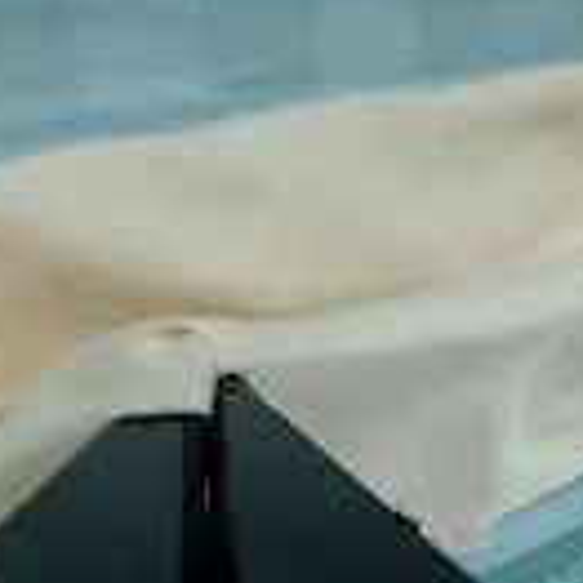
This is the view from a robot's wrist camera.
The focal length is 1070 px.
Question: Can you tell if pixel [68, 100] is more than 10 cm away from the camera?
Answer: Yes.

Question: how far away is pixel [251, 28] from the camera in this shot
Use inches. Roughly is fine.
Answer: 12

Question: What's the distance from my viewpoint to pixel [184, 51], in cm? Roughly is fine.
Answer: 29

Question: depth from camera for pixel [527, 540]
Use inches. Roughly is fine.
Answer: 16

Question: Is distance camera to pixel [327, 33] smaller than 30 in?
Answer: Yes.

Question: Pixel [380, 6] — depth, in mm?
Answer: 325

